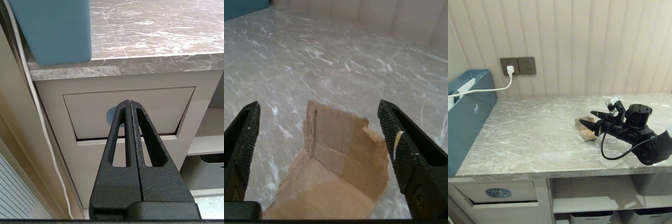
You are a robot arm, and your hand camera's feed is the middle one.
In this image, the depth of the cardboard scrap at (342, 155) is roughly 0.17 m.
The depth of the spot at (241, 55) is 0.33 m.
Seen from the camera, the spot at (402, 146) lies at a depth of 0.09 m.
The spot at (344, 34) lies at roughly 0.41 m from the camera.
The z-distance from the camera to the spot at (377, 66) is 0.33 m.
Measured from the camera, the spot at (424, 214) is 0.08 m away.
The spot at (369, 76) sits 0.30 m from the camera.
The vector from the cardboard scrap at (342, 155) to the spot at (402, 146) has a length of 0.08 m.
